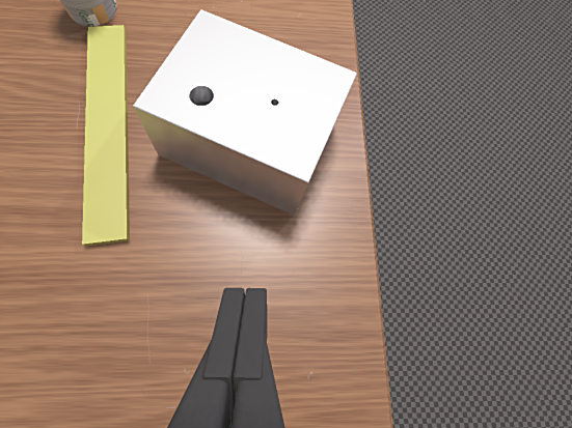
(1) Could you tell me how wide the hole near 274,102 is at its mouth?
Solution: 0.4 centimeters
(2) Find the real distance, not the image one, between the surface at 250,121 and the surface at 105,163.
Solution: 9.4 centimeters
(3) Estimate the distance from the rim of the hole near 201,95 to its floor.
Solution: 1.3 centimeters
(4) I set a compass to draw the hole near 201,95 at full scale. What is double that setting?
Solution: 1.2 centimeters
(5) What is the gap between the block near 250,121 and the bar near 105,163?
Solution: 1.7 centimeters
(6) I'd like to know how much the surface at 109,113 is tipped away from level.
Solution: 0 degrees
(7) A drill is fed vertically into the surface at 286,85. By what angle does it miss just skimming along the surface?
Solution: 90 degrees
